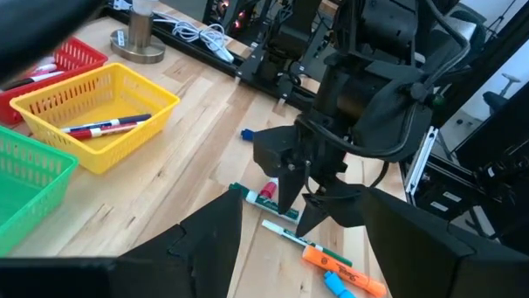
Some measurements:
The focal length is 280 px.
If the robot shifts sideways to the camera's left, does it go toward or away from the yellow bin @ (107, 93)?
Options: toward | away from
toward
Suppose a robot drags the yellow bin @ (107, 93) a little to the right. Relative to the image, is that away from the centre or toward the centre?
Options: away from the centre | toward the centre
toward the centre
